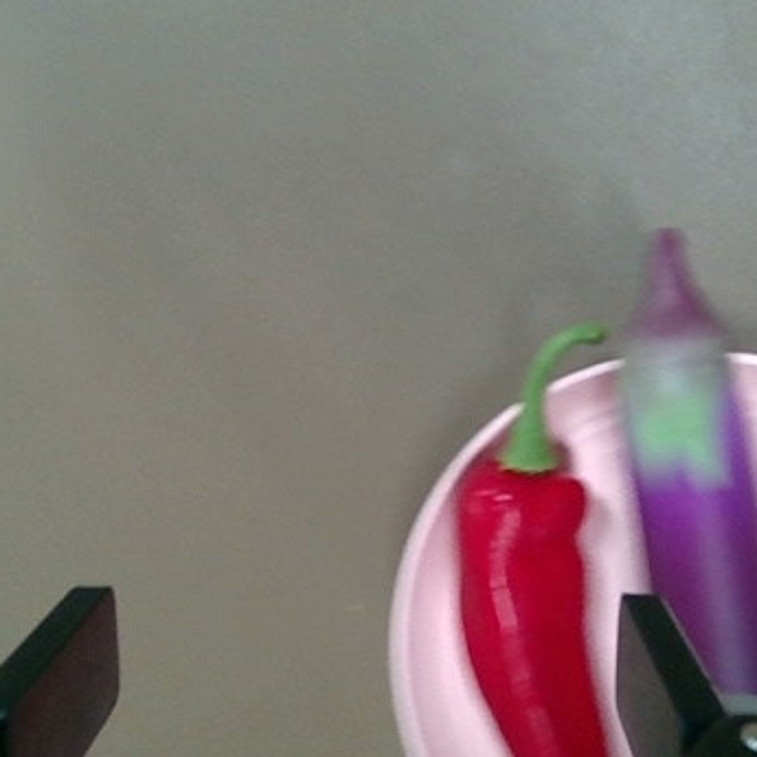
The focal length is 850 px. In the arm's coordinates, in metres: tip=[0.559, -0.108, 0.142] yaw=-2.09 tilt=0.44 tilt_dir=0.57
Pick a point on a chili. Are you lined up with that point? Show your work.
Chili: at (529, 633)
Spot straight below the gripper: (523, 556)
Error right in the picture ≈ 0.001 m
Error up in the picture ≈ -0.024 m
Picture right, in the arm's axes = (cos(yaw), sin(yaw)) = (cos(-2.09), sin(-2.09)) = (-0.496, -0.868)
Picture up, in the arm's axes = (-sin(yaw), cos(yaw)) = (0.868, -0.496)
Move = error right * picture right + error up * picture up = 0.001 * (-0.496, -0.868) + (-0.024) * (0.868, -0.496) = (-0.021, 0.011) m
Target = tip + move = (0.559, -0.108) + (-0.021, 0.011) = (0.538, -0.097) m
Length of the move = sqrt((-0.021)^2 + 0.011^2) = 0.024 m
Lined up (within 0.02 m)? 0.024 >= 0.02, so no
